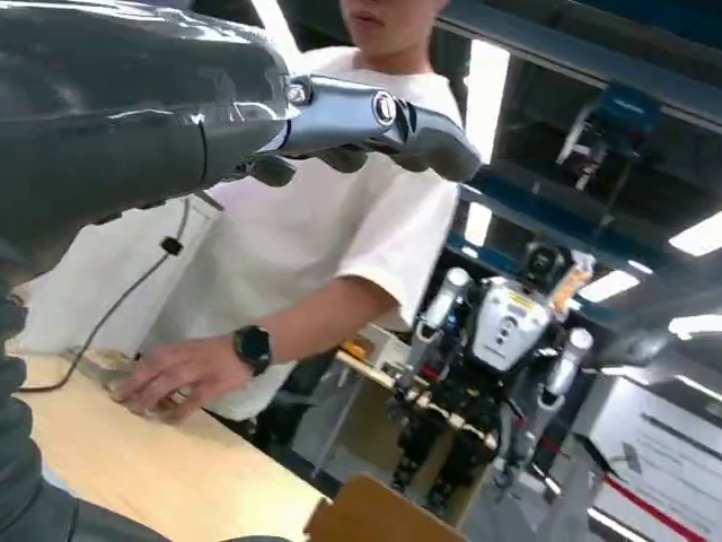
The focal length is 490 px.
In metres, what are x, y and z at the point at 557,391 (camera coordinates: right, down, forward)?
(0.810, 0.496, 2.034)

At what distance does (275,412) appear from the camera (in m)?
1.319

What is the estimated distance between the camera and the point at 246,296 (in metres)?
0.782

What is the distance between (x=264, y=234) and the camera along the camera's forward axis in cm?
77.3

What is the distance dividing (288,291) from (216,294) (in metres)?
0.122

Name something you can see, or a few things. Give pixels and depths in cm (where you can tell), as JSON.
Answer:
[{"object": "table", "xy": [163, 468]}, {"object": "person", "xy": [320, 226], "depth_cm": 76.0}]

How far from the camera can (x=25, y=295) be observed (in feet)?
1.658

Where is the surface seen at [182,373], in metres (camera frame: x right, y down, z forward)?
(-0.204, 0.116, 0.550)

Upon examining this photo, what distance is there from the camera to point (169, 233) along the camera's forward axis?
64.5 centimetres

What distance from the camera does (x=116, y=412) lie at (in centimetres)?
52.2

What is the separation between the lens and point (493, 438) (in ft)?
7.203

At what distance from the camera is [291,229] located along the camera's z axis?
767mm
